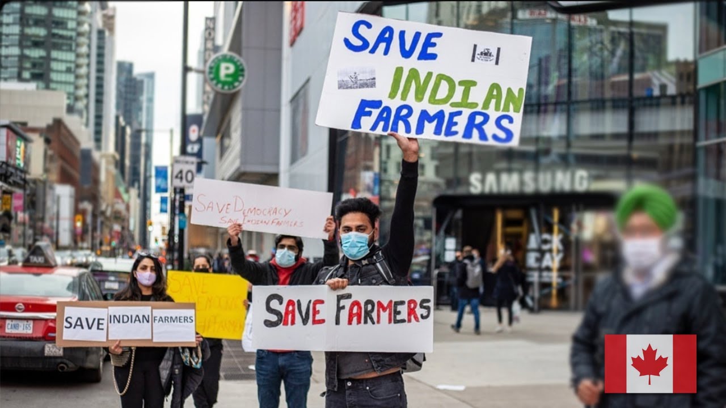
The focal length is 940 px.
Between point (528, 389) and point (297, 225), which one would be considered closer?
point (297, 225)

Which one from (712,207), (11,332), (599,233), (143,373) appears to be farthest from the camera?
(712,207)

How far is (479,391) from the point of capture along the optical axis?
11.6 m

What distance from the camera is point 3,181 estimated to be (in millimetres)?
13172

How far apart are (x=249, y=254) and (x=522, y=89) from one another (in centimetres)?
1564

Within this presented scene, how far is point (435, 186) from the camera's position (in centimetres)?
2777

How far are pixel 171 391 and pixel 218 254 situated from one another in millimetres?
32691

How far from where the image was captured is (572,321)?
25031mm

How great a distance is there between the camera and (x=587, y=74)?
2555 cm

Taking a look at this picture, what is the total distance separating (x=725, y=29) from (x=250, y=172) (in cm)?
2345

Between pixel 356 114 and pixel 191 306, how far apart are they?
2.33 meters

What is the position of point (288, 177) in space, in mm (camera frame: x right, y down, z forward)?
(-2968, -1072, 37312)

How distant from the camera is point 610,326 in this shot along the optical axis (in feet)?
10.7

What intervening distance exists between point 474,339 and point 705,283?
615 inches

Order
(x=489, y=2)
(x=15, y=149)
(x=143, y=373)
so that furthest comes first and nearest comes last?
(x=489, y=2) > (x=15, y=149) > (x=143, y=373)

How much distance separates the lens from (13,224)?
163 ft

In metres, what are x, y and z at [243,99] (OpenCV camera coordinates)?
(-5.40, -4.73, 42.41)

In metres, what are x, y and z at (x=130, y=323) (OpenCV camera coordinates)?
(-1.69, 0.87, 6.81)

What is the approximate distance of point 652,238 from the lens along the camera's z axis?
9.91ft

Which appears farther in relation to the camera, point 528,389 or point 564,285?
point 564,285

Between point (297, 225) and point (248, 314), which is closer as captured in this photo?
point (297, 225)

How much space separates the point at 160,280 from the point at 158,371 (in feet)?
2.47

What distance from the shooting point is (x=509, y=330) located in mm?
19891
